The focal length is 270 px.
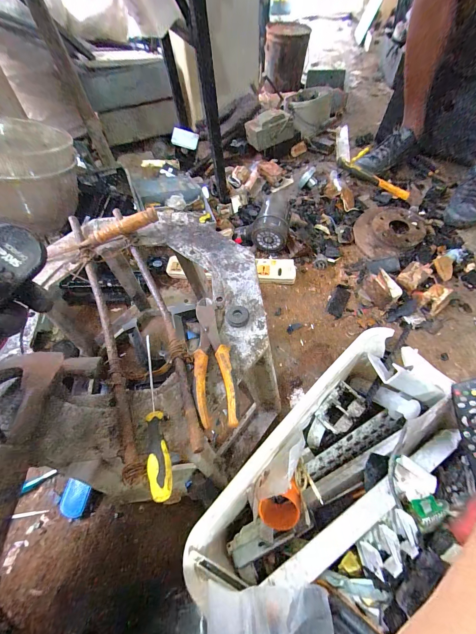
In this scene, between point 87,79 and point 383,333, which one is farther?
point 87,79

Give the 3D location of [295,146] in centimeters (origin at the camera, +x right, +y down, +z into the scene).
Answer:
(24.8, -73.0, 113.4)

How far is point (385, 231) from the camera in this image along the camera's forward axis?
83.0 cm

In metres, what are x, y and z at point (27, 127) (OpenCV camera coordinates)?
(-0.617, -0.555, 0.777)

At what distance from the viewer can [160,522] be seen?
52.9cm

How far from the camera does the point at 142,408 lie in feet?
1.034

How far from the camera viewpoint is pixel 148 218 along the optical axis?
433 millimetres

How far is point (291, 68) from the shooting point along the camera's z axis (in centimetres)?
163.6

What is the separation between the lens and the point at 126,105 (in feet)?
3.546

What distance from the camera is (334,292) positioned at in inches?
31.49

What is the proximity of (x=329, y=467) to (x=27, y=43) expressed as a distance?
1401 mm

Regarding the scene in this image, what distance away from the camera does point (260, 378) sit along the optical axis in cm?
45.2

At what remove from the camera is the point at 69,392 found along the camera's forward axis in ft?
1.069

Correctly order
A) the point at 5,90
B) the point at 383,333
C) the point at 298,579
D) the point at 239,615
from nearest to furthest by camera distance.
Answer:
the point at 239,615
the point at 298,579
the point at 383,333
the point at 5,90

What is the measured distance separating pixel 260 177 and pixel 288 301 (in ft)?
1.904

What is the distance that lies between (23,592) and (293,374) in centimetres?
69.0

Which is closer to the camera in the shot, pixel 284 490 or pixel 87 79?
pixel 284 490

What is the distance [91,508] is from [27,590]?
157 mm

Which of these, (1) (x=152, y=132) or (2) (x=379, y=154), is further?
(1) (x=152, y=132)

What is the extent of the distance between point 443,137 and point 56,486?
1.591 metres

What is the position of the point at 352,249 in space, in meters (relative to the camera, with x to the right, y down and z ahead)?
(0.369, -0.217, 0.855)

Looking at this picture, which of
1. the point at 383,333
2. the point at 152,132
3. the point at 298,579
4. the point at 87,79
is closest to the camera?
the point at 298,579

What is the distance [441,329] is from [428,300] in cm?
8.2
